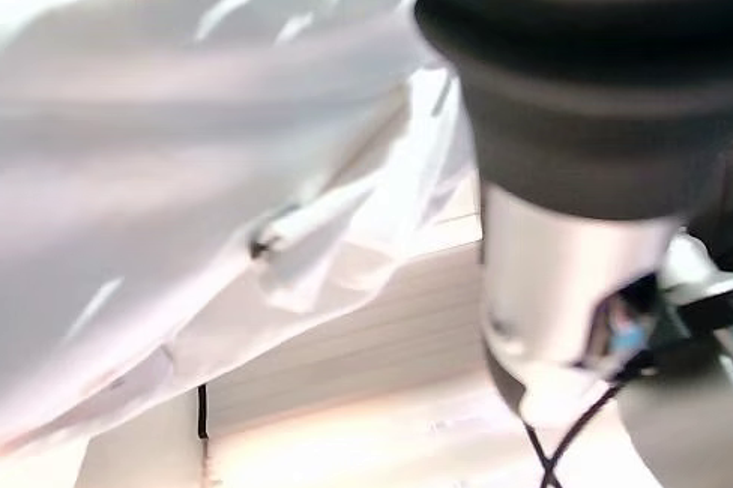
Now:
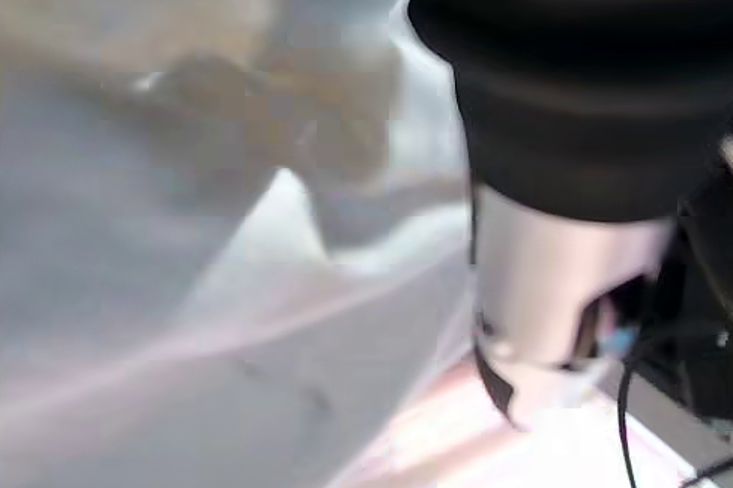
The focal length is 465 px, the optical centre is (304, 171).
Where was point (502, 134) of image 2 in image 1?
on the gripper
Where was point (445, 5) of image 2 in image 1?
on the gripper
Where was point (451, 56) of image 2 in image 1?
on the gripper
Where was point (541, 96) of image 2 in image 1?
on the gripper
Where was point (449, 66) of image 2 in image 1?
on the gripper
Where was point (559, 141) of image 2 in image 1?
on the gripper
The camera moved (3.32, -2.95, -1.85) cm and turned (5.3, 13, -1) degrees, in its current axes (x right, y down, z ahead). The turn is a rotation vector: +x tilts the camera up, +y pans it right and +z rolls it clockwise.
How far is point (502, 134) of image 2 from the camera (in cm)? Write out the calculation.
Match in image 1: it moves with the camera, so can't triangulate
Depth by eye ≈ 7.5 cm
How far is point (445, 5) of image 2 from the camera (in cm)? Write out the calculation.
Match in image 1: it moves with the camera, so can't triangulate
Depth by eye ≈ 7.1 cm
